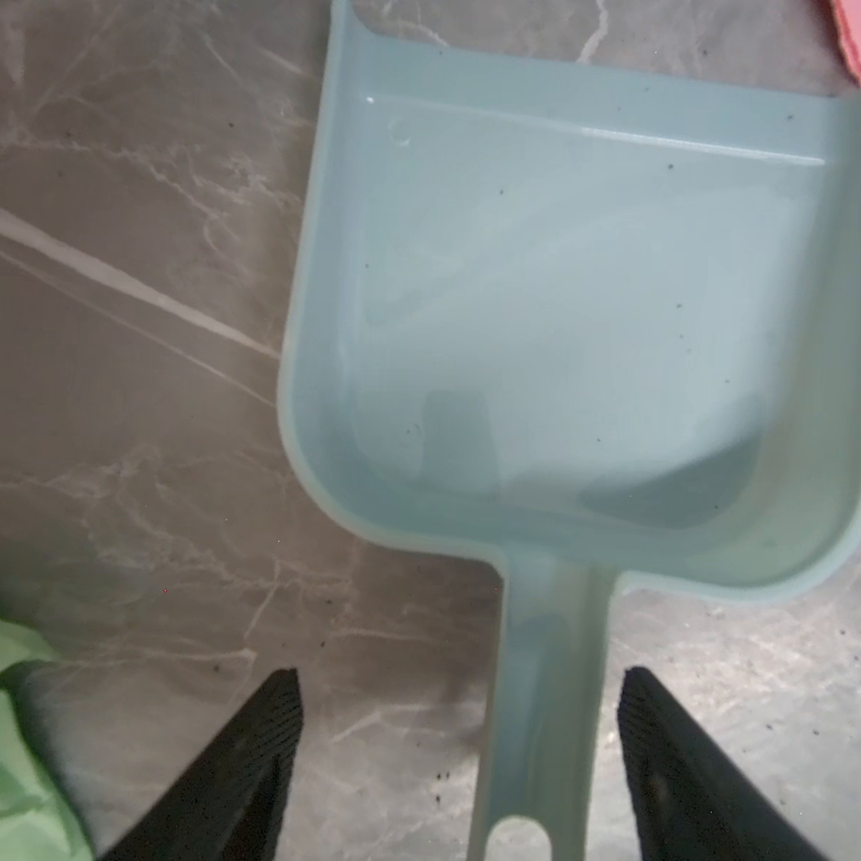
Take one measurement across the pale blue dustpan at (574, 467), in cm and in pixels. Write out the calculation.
Real size ≈ 15.4 cm
Opposite edges: (529, 816), (626, 71)
Size in pixels = sqrt((626 - 529)^2 + (816 - 71)^2) = 751 px
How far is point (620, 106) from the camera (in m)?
0.120
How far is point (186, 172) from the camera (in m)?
0.122
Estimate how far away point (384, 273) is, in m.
0.121
